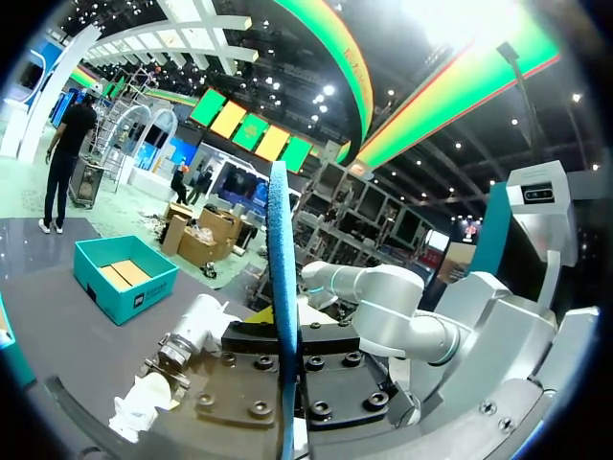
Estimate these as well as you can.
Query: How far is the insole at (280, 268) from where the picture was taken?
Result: 7.9 centimeters
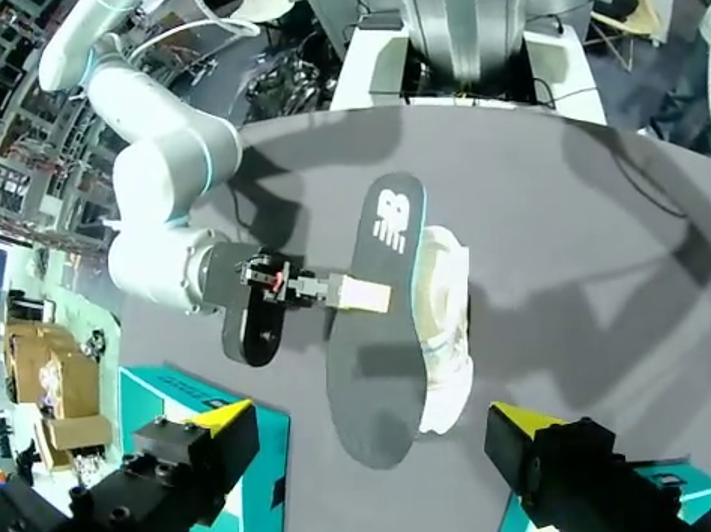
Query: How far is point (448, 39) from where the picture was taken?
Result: 65.6 centimeters
